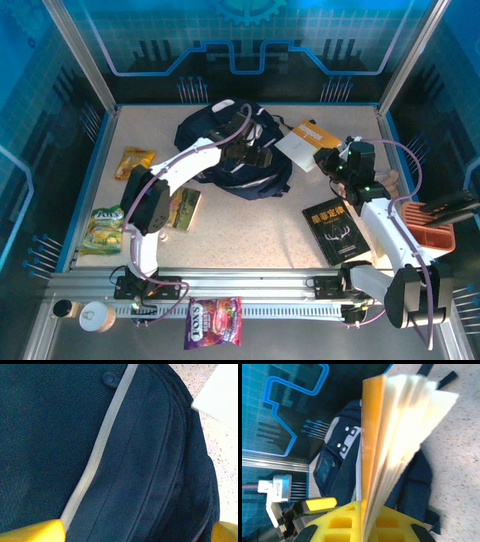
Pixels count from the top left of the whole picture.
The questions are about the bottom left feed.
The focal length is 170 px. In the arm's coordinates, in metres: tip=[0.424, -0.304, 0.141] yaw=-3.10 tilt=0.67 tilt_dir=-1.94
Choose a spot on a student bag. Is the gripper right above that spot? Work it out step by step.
Student bag: at (139, 472)
Where the gripper would land: (118, 515)
Error right in the image ≈ 0.019 m
Error up in the image ≈ 0.037 m
Image right, in the arm's axes = (cos(yaw), sin(yaw)) = (cos(-3.10), sin(-3.10)) = (-0.999, -0.042)
Image up, in the arm's axes = (-sin(yaw), cos(yaw)) = (0.042, -0.999)
Move = error right * image right + error up * image up = 0.019 * (-0.999, -0.042) + 0.037 * (0.042, -0.999) = (-0.017, -0.038) m
Goal = tip + move = (0.424, -0.304) + (-0.017, -0.038) = (0.407, -0.342) m
Length of the move = sqrt((-0.017)^2 + (-0.038)^2) = 0.042 m
Lined up (within 0.02 m)? 0.042 >= 0.02, so no
